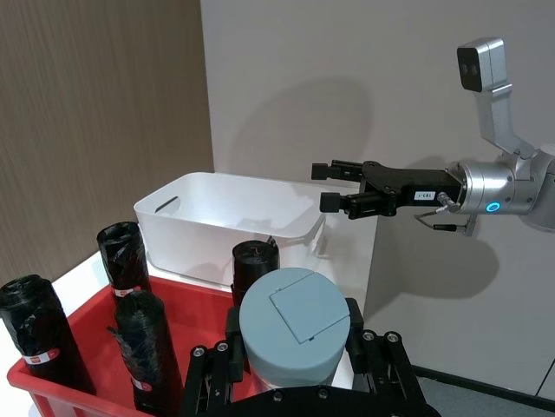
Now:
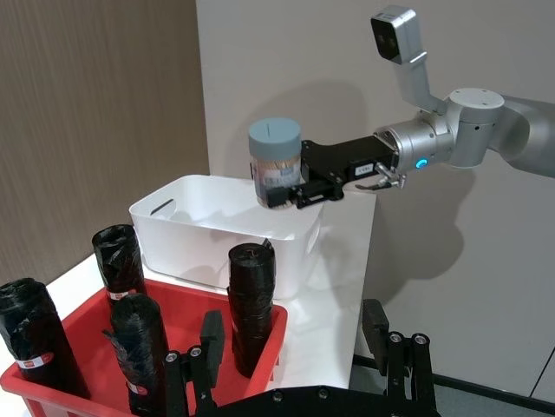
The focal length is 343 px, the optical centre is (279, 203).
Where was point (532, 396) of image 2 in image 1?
[538, 395]
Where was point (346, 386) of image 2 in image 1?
[349, 385]
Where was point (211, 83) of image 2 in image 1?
[215, 81]
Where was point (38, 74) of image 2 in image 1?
[43, 72]
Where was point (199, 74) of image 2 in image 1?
[203, 71]
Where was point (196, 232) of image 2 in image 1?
[200, 229]
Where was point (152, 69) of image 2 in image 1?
[156, 67]
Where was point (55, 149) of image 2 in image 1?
[60, 147]
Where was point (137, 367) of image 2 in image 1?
[141, 364]
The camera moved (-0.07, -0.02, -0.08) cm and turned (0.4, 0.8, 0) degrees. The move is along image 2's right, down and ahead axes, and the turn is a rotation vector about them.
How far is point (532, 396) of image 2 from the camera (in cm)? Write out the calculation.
Match in image 1: (538, 395)
Lens distortion: small
With the camera's turn undone = (538, 395) rotated by (-0.4, -0.8, 0) degrees = (532, 396)
Disparity in x = 532 - 532 = 0 px, too small to triangulate
Depth by eye: about 106.8 cm
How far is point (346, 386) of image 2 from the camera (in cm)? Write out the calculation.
Match in image 1: (349, 385)
Lens distortion: small
With the camera's turn undone = (349, 385) rotated by (-0.4, -0.8, 0) degrees = (344, 388)
Disparity in x = 344 - 346 = -2 px, too small to triangulate
Depth by eye: about 39.2 cm
